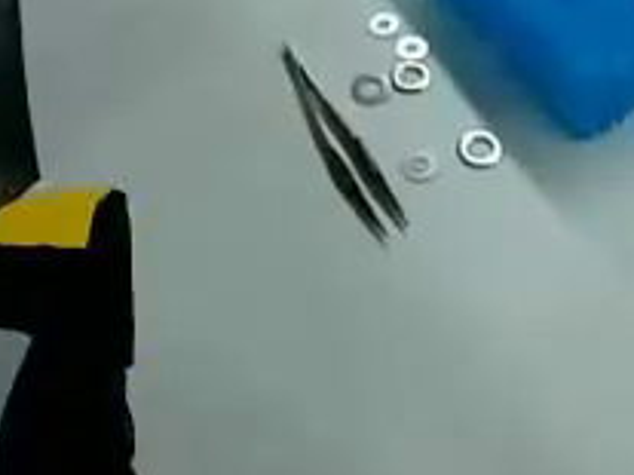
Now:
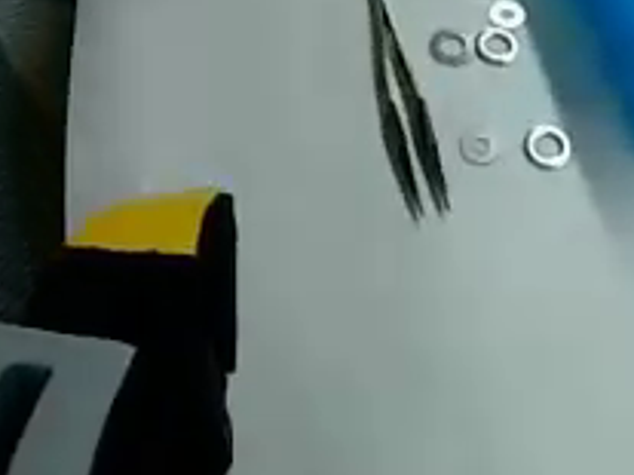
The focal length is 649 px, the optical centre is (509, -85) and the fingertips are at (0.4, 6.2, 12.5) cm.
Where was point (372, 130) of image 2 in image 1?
[321, 177]
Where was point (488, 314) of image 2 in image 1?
[468, 306]
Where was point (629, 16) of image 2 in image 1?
[518, 18]
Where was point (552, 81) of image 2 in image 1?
[467, 92]
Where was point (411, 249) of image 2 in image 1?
[379, 272]
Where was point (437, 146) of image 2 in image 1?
[381, 174]
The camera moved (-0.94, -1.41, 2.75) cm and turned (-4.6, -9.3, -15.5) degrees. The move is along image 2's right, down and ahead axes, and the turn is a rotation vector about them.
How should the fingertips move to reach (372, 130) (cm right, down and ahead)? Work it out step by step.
Match in image 1: (321, 177)
Lens distortion: too large to triangulate
Depth ≈ 24.0 cm
Right of the camera ≈ -5.4 cm
Down from the camera ≈ 8.4 cm
From the fingertips = (right, down, depth) - fingertips = (-5.4, 8.4, 24.0) - (0.4, 6.2, 12.5) = (-5.8, 2.2, 11.5) cm
If I closed now, would that point be between the fingertips? no
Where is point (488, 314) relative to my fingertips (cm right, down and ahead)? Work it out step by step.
Match in image 1: (468, 306)
Lens distortion: large, but it mostly cancels out here
Without the rotation = (468, 306) rotated by (4.6, 9.3, 15.5) degrees = (481, 226)
Parallax in y = 226 - 314 = -88 px
Pixels from centre = 226 - (-85) = 311 px
Depth = (focal length · move down - pixels from centre · move ahead) / parallax = (649 · (-1.41) - 311 · 2.75) / (-88) = (-915.09 - 855.25) / (-88) = -1770.34 / (-88) = 20.1 cm
Right of the camera ≈ -0.7 cm
Down from the camera ≈ 14.3 cm
From the fingertips = (right, down, depth) - fingertips = (-0.7, 14.3, 20.1) - (0.4, 6.2, 12.5) = (-1.1, 8.1, 7.6) cm
If I closed now, would that point be between the fingertips? no
